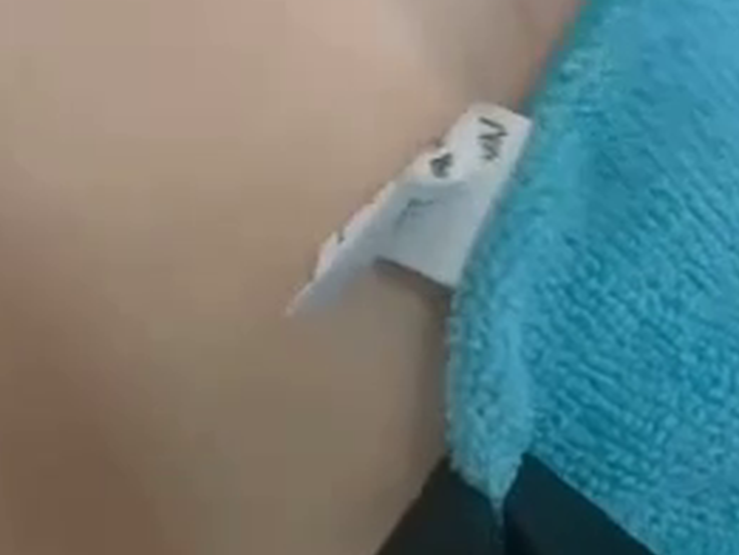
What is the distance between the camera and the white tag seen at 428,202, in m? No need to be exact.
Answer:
About 0.10 metres.
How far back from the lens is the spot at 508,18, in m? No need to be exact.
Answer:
Close to 0.11 metres.
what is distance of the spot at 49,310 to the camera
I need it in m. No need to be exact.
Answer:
The camera is 0.10 metres from the spot at 49,310.
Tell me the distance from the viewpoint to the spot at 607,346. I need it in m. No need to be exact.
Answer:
0.11 metres from the camera.
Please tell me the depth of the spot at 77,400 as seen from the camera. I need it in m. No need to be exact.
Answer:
0.10 metres.
